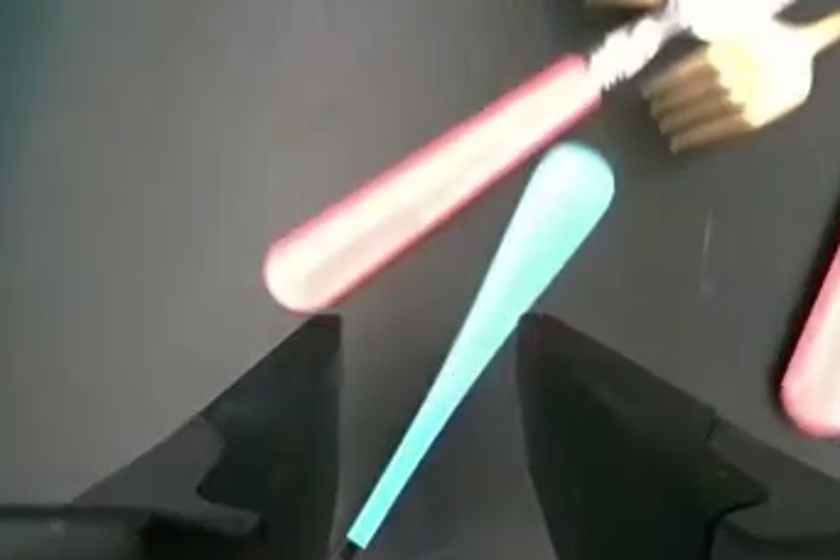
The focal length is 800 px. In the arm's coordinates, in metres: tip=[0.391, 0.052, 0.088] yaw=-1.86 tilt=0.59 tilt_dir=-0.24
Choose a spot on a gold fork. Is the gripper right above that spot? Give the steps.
Gold fork: pixel (735, 84)
Going straight down, the gripper lands at: (408, 372)
Gap right in the image ≈ 0.088 m
Gap up in the image ≈ 0.074 m
Image right, in the arm's axes = (cos(yaw), sin(yaw)) = (cos(-1.86), sin(-1.86)) = (-0.285, -0.958)
Image up, in the arm's axes = (-sin(yaw), cos(yaw)) = (0.958, -0.285)
Move = gap right × image right + gap up × image up = 0.088 × (-0.285, -0.958) + 0.074 × (0.958, -0.285) = (0.046, -0.105) m
Goal = tip + move = (0.391, 0.052) + (0.046, -0.105) = (0.437, -0.053) m
Length of the move = √(0.046² + (-0.105)²) = 0.115 m
Lined up (within 0.02 m)? 0.115 ≥ 0.02, so no
